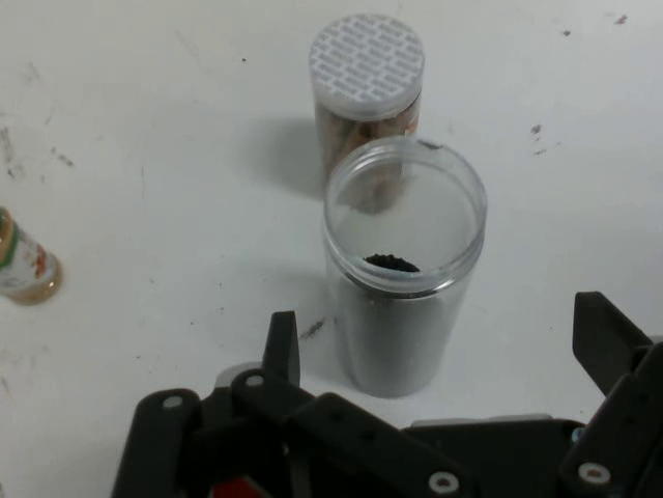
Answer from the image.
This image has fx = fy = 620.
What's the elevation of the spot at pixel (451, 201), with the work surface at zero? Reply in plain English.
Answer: It's 17.8 cm up.
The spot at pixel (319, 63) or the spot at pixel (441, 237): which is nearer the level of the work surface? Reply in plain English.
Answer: The spot at pixel (319, 63) is lower.
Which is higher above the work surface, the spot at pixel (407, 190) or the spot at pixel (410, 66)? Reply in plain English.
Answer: The spot at pixel (407, 190) is higher.
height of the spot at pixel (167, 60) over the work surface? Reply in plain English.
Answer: It's 0.0 cm up.
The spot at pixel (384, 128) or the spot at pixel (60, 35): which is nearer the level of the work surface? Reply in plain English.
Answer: The spot at pixel (60, 35) is lower.
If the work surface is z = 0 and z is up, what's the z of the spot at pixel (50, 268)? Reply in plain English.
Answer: Its height is 1.7 cm.
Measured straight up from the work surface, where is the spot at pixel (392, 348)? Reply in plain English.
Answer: It's 9.9 cm up.
